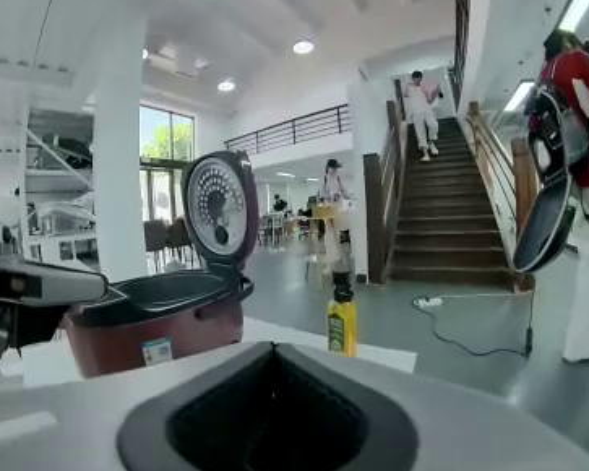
> Which lies at a shorter distance from the camera: point [505, 220] or point [289, 5]?
point [505, 220]
> Estimate how far from the lens point [234, 91] is. In metres, please. Digits only.
7.09
> Estimate how far from the lens point [174, 8] is. In metres, please. Digits only.
3.52
> What's the camera depth reading for point [374, 26]? In metres, please. Digits only.
4.82
> Can you tell how far point [132, 244] is from the camera? In metres, please. Digits only.
1.32
